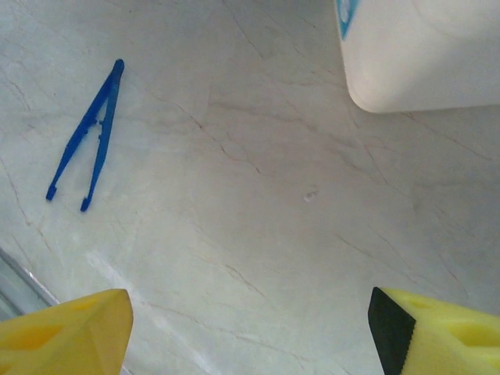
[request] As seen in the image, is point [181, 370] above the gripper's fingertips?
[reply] No.
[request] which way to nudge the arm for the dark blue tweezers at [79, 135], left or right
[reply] Compared with the jaws, the dark blue tweezers at [79, 135] is off to the left.
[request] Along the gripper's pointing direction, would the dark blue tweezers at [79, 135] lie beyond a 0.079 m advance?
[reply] Yes.
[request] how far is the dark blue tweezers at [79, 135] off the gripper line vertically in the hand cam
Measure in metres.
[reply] In the eye-in-hand camera, the up/down gap between the gripper's aim and the dark blue tweezers at [79, 135] is 0.012 m up.
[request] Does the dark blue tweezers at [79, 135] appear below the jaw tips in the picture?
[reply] No.
